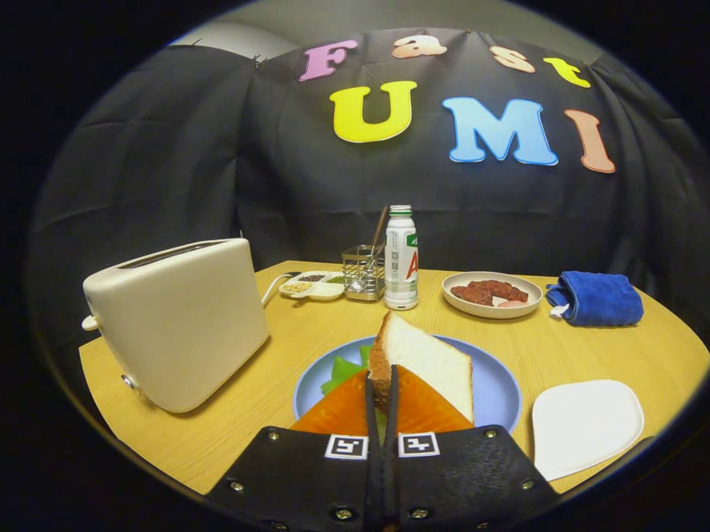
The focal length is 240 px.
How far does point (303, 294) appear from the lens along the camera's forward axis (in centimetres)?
46.9

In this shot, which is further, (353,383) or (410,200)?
(410,200)

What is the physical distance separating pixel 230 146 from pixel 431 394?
1.13 metres

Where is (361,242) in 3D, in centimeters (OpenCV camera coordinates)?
(2.0, -8.7, 77.3)

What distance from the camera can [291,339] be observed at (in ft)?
1.08

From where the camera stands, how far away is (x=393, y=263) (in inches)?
15.98

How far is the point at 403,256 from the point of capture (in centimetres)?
39.8

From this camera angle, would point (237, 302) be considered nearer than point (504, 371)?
No

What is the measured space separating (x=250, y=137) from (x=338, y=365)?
1059 mm

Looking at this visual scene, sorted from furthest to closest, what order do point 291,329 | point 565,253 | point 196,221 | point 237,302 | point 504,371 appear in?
point 196,221, point 565,253, point 291,329, point 237,302, point 504,371

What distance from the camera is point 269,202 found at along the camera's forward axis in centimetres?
86.4

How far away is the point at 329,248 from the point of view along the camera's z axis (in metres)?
0.82

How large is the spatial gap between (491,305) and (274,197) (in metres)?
0.83

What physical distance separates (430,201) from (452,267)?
24.2 centimetres

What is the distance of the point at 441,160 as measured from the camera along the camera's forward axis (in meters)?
0.62

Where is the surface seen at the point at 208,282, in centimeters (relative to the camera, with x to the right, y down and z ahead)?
(-15.2, 1.8, 21.0)

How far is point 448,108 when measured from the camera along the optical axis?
0.56 meters
